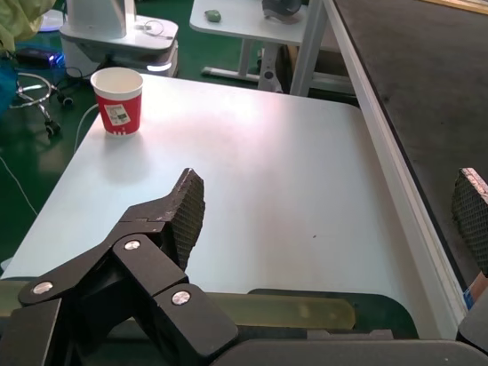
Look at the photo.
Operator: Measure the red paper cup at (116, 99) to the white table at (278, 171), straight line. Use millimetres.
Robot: 310 millimetres
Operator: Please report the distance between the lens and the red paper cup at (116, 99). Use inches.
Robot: 25.9 inches
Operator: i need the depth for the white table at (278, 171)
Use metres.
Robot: 0.741 metres
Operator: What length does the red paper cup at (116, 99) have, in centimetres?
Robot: 12.1 centimetres
